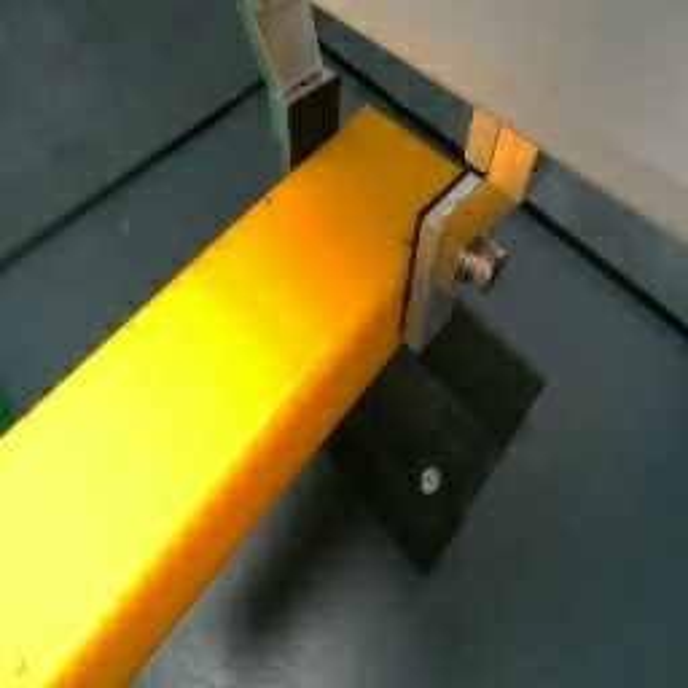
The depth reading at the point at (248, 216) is 12.4 cm.
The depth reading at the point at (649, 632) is 22.3 cm.
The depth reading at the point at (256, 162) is 36.9 cm.
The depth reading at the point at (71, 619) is 8.1 cm.
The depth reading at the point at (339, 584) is 23.3 cm.
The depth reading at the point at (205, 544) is 9.5 cm.
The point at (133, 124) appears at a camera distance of 35.1 cm.
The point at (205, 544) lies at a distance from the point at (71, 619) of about 2.7 cm.
